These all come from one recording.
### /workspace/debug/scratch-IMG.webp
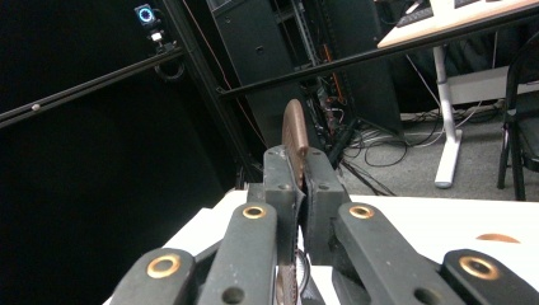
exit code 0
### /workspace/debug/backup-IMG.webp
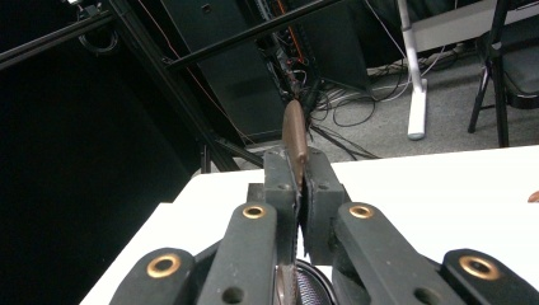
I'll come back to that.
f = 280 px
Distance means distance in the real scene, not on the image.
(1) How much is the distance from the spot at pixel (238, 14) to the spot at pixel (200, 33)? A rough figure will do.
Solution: 0.2 m
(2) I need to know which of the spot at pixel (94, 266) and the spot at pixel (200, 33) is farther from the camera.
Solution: the spot at pixel (200, 33)
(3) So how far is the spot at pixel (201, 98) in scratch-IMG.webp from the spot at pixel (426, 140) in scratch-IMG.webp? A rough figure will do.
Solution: 1.4 m
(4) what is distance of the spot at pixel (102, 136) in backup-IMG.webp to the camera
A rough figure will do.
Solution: 1.2 m
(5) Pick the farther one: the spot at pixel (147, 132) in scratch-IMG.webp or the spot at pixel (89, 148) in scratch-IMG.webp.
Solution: the spot at pixel (147, 132) in scratch-IMG.webp
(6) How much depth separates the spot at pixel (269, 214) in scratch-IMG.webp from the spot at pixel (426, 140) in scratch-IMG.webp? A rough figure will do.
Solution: 1.6 m
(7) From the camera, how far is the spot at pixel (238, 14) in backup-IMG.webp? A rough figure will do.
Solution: 1.3 m
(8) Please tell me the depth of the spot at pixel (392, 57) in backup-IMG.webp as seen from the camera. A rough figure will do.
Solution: 1.7 m
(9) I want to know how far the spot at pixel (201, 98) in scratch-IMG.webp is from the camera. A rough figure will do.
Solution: 1.6 m
